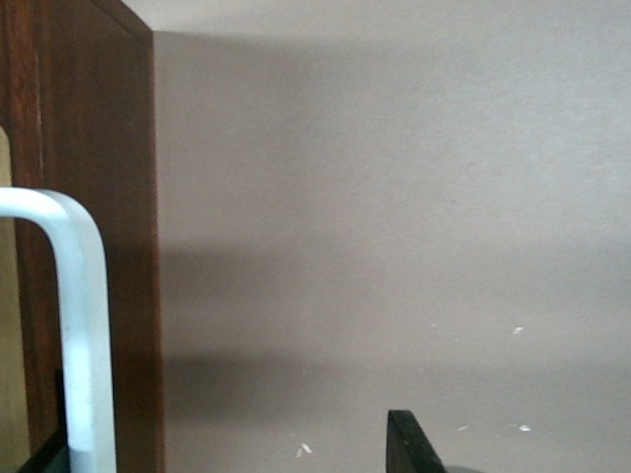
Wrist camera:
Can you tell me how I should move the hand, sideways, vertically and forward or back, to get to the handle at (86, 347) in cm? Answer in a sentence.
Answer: For the jaws to reach the handle at (86, 347), they need to travel 3.7cm left, 4.3cm up and 4.2cm back.
